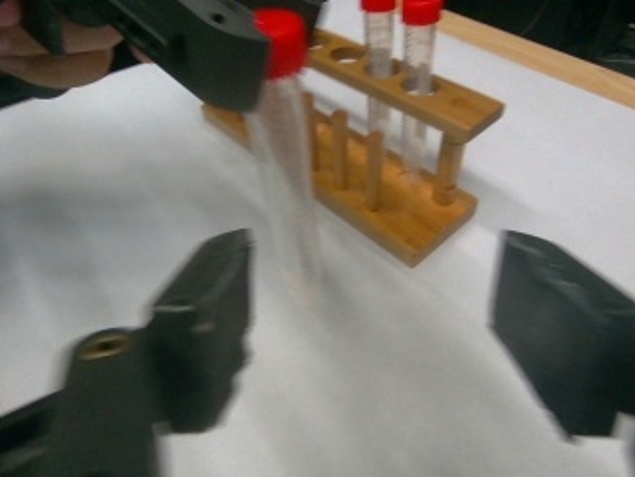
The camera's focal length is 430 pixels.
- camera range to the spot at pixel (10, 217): 0.318 m
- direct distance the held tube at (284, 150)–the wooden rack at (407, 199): 0.176 m
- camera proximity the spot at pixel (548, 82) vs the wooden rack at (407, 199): the wooden rack at (407, 199)
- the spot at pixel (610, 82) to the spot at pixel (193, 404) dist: 0.526 m
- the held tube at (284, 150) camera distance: 0.127 m
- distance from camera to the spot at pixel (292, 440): 0.203 m
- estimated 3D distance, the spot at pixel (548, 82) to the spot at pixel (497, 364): 0.311 m
